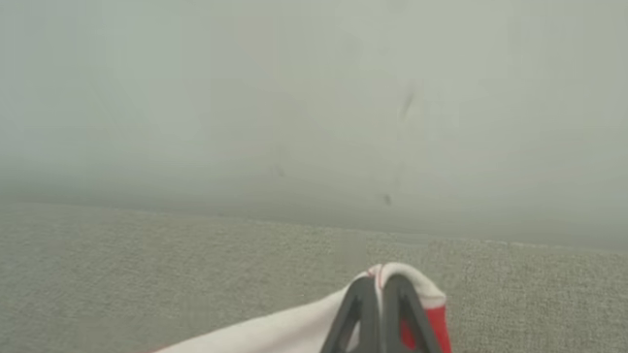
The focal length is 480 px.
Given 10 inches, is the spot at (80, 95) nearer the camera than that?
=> no
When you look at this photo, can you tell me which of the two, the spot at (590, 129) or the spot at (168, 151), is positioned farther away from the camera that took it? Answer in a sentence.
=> Between the spot at (168, 151) and the spot at (590, 129), the one that lies farther from the camera is the spot at (168, 151).
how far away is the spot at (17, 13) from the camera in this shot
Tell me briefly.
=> The spot at (17, 13) sits 16.3 inches from the camera.
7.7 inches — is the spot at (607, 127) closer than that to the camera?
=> no
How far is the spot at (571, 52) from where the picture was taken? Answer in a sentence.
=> From where the picture was taken, the spot at (571, 52) is about 10.4 inches away.
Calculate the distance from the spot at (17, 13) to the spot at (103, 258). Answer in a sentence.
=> The distance separating the spot at (17, 13) and the spot at (103, 258) is roughly 9.8 inches.
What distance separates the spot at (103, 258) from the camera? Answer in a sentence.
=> The distance from the camera to the spot at (103, 258) is 10.1 inches.
